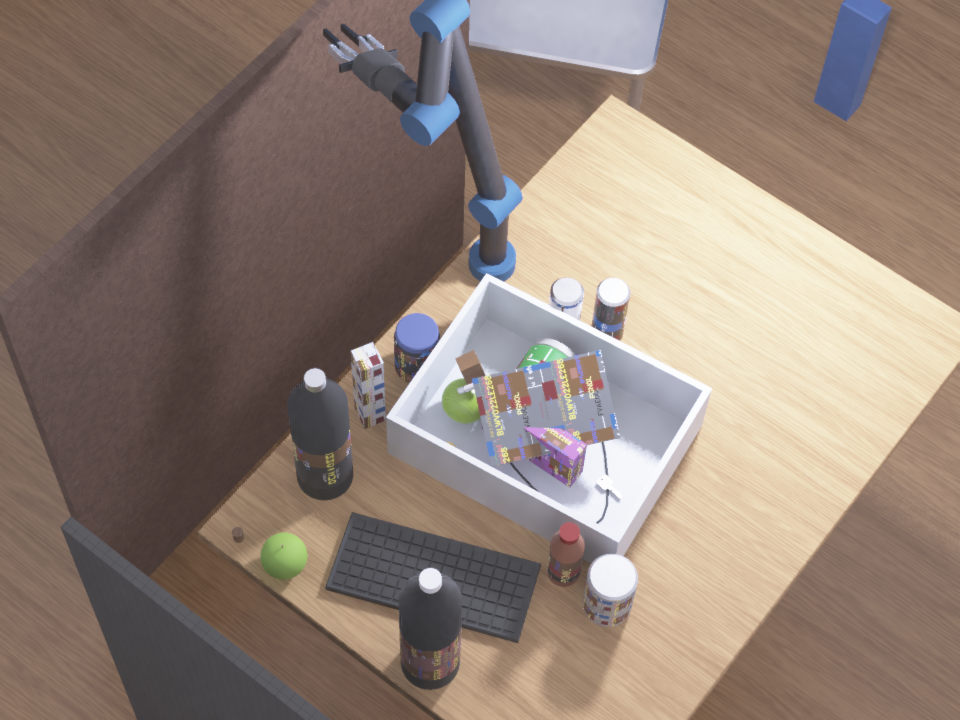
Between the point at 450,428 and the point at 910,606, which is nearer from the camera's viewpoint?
the point at 450,428

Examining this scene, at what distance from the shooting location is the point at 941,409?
4006 mm

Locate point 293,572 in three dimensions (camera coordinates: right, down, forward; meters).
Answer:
(-0.278, 0.317, 2.873)

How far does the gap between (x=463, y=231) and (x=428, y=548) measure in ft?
4.564

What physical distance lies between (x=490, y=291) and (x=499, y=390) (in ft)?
0.661

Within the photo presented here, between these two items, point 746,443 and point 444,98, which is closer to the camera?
point 444,98

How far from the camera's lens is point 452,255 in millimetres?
4160

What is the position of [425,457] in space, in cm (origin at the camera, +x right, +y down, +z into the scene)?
(-8.3, 14.9, 295.5)

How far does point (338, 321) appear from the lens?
3.835 meters

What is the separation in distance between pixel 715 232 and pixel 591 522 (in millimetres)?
648

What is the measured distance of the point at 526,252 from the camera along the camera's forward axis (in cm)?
321.0

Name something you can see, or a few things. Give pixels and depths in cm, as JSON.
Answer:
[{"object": "keyboard", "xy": [408, 551], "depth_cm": 292.3}, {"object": "box", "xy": [368, 385], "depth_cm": 292.4}]

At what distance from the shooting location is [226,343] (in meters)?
3.453

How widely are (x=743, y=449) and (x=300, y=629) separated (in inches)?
43.33

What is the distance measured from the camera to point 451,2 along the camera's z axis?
272.6cm

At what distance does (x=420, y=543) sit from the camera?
2.927 m

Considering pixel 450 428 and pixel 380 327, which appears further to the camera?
pixel 380 327

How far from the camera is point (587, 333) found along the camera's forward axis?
9.853ft
